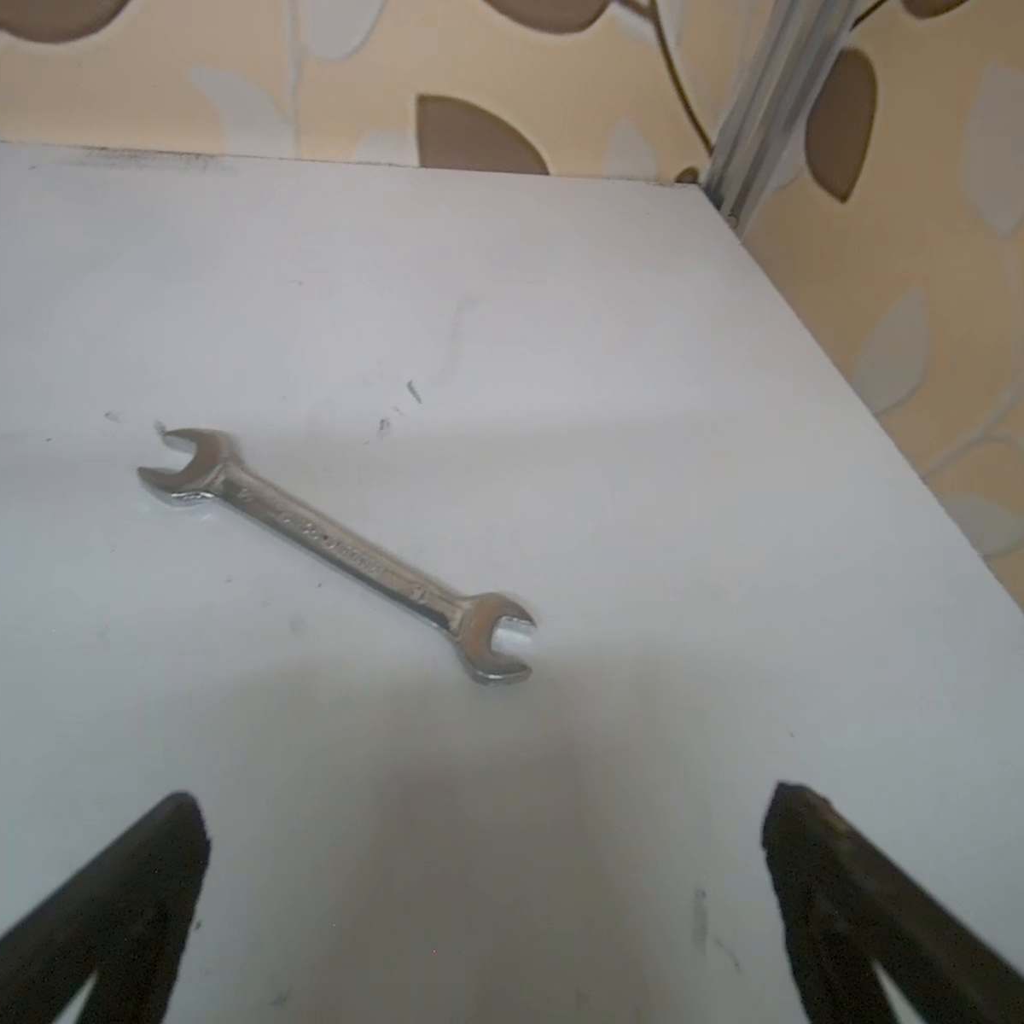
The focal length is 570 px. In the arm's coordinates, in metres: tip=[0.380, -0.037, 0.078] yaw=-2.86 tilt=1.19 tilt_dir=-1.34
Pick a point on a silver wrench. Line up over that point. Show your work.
Silver wrench: pixel (336, 549)
Spot straight below the gripper: (437, 904)
Error right in the image ≈ -0.038 m
Error up in the image ≈ 0.090 m
Image right, in the arm's axes = (cos(yaw), sin(yaw)) = (cos(-2.86), sin(-2.86)) = (-0.961, -0.278)
Image up, in the arm's axes = (-sin(yaw), cos(yaw)) = (0.278, -0.961)
Move = error right × image right + error up × image up = -0.038 × (-0.961, -0.278) + 0.090 × (0.278, -0.961) = (0.062, -0.076) m
Goal = tip + move = (0.380, -0.037) + (0.062, -0.076) = (0.442, -0.113) m
Distance to move = √(0.062² + (-0.076)²) = 0.098 m
Lined up to begin with (within 0.02 m)? 0.098 ≥ 0.02, so no
